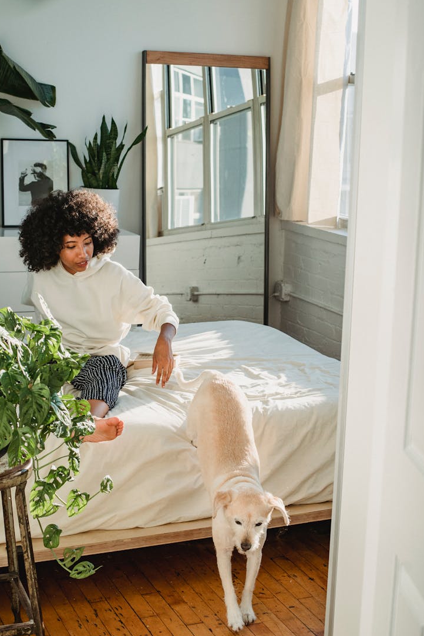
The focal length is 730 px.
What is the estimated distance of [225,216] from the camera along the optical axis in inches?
176

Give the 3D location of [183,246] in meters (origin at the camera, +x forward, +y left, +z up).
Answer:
(4.40, 0.17, 0.43)

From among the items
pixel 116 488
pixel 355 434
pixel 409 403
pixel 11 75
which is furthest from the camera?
pixel 11 75

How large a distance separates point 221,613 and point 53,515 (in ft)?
1.97

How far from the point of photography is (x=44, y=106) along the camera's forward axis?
410 cm

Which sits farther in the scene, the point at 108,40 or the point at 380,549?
the point at 108,40

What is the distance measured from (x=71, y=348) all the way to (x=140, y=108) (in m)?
2.14

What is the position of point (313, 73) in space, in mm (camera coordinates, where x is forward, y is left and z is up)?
(4134, -578, 1386)

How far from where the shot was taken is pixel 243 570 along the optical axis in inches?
98.4

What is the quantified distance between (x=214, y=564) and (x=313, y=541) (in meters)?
0.42

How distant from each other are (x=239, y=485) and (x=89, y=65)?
2985 mm

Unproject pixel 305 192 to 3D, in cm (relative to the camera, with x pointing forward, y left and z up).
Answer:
(434, -56, 75)

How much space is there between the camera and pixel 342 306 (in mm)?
3940

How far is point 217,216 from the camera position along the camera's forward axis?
174 inches

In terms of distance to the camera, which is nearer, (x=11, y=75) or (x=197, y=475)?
(x=197, y=475)

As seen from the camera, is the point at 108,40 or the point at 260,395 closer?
the point at 260,395

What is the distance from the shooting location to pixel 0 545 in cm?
221

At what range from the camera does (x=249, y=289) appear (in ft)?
15.0

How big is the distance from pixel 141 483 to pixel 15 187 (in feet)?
7.80

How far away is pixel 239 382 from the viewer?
110 inches

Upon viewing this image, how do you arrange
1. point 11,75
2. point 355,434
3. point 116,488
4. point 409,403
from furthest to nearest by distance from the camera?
point 11,75, point 116,488, point 355,434, point 409,403

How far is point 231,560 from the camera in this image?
257 centimetres

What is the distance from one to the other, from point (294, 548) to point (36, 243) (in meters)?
1.48
